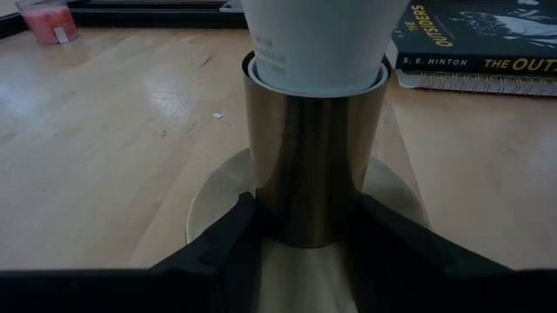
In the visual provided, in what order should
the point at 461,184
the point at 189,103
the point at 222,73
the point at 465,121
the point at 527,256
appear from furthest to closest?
the point at 222,73, the point at 189,103, the point at 465,121, the point at 461,184, the point at 527,256

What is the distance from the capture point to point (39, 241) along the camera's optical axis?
0.405ft

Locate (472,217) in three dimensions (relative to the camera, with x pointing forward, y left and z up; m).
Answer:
(0.128, -0.088, -0.027)

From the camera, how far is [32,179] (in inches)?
6.08

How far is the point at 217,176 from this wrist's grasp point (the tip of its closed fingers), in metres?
0.048

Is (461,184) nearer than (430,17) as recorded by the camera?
Yes

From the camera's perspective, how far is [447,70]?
222 mm

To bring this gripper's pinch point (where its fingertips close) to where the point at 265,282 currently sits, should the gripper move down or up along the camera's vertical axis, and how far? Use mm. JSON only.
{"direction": "down", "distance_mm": 25}

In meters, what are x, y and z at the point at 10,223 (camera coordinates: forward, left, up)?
(0.131, 0.127, -0.031)

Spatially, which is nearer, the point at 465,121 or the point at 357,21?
the point at 357,21

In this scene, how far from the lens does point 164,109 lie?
0.685 feet

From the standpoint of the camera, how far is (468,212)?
0.429 ft

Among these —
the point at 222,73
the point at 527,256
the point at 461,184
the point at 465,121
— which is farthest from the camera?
the point at 222,73

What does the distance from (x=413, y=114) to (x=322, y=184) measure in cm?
14.5

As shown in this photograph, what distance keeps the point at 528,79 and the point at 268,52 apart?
9.56 inches

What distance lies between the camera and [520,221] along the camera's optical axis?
0.416 feet

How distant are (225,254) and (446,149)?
0.508 ft

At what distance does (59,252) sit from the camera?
0.388ft

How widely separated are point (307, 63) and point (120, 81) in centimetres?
24.3

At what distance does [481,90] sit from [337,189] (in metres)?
0.203

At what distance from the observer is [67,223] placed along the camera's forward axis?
0.430ft

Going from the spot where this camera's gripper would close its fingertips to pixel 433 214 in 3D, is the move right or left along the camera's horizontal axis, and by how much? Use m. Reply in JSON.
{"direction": "right", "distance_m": 0.061}

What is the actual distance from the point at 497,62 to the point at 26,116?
356mm

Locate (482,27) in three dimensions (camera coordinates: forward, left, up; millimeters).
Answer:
(258, -187, 122)

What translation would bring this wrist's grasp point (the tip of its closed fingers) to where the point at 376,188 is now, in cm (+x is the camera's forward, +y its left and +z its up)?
(1.7, -3.3, 0.6)

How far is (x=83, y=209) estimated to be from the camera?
5.40 inches

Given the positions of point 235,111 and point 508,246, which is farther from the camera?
point 235,111
